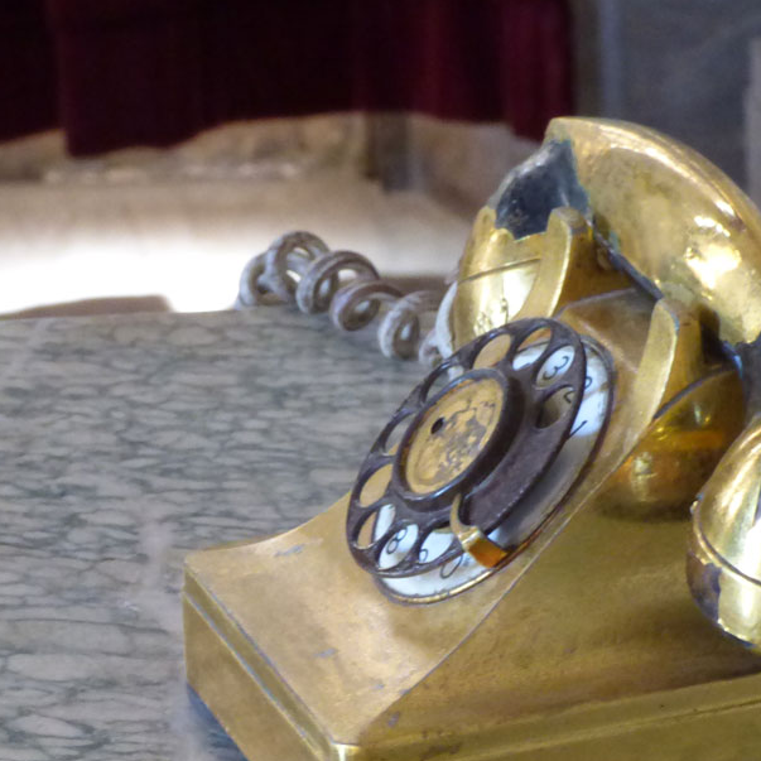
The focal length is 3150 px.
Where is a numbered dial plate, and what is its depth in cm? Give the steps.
Location: (478, 454)
Opposite edges: (369, 571), (584, 341)
Span in the image = sqrt((584 - 369)^2 + (571 - 341)^2) = 315 px
True span: about 7.5 cm
Depth = focal length * true span / span in the image = 3150 * 7.5 / 315 = 75.0 cm
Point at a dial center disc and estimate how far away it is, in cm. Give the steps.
Location: (454, 433)
Opposite edges: (410, 492), (500, 375)
Span in the image = sqrt((500 - 410)^2 + (492 - 375)^2) = 148 px
True span: about 3.5 cm
Depth = focal length * true span / span in the image = 3150 * 3.5 / 148 = 74.5 cm
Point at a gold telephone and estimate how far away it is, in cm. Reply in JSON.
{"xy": [635, 552], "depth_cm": 72.5}
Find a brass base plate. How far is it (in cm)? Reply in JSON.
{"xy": [596, 689], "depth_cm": 71.4}
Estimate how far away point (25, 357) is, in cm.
104.3
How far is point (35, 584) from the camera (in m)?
0.859
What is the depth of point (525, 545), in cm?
72.3
